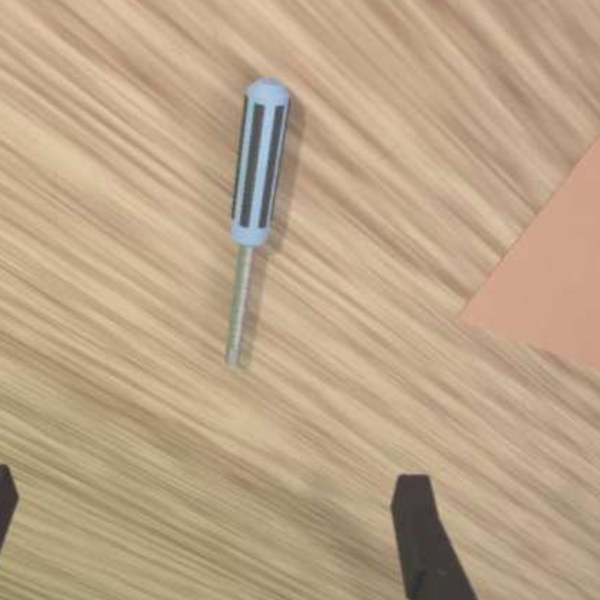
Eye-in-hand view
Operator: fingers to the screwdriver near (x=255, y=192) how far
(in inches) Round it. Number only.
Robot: 4
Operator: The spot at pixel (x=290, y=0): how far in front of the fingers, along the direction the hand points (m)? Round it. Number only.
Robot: 0.12
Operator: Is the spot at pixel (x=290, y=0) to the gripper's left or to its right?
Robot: right
